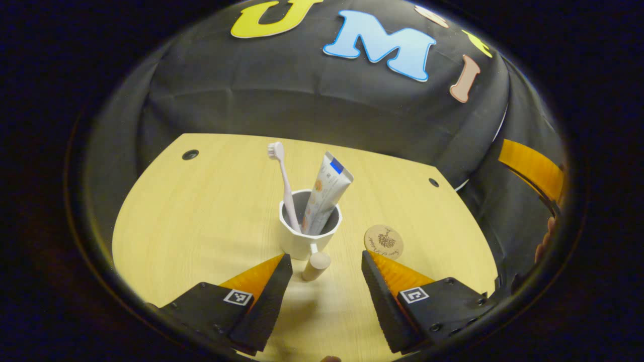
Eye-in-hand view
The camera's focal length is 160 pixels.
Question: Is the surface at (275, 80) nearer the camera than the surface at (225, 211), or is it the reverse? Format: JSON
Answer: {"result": "surface at (225, 211)"}

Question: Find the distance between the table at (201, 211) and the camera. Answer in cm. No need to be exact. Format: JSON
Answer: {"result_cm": 26}

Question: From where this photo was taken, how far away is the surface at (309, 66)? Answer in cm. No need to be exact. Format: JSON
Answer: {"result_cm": 37}

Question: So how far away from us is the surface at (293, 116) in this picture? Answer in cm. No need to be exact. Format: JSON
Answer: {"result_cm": 50}

